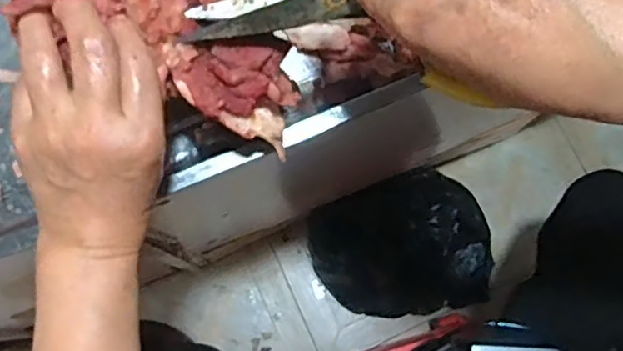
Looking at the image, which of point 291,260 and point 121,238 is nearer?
point 121,238

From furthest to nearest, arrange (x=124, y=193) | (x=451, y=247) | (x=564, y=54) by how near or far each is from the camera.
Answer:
(x=451, y=247) → (x=124, y=193) → (x=564, y=54)

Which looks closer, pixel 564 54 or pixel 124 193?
pixel 564 54

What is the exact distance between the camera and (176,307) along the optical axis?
3.675 feet

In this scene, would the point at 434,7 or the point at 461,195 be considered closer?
the point at 434,7

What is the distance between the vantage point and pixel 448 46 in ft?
0.888

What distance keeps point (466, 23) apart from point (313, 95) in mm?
239

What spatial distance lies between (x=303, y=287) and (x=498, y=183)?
0.421m

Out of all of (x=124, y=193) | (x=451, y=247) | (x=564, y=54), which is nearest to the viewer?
(x=564, y=54)

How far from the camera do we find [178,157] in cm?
48.1

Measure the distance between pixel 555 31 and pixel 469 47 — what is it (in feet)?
0.115

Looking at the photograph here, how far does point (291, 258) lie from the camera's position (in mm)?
1163

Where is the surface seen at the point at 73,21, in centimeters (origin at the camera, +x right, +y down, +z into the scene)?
(-12.7, -8.3, 33.4)

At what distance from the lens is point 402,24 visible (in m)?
0.275

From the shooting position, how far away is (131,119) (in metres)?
0.335

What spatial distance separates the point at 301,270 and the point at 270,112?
31.17 inches

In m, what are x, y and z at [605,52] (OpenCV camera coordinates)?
(0.115, -0.048, 0.241)

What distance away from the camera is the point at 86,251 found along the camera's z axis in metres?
0.360

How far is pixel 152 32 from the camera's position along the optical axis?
36.0 cm

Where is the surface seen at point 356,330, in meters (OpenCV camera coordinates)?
(0.082, 0.286, 1.143)

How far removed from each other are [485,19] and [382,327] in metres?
0.942

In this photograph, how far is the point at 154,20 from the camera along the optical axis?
1.170 ft

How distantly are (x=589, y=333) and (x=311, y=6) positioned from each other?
495mm
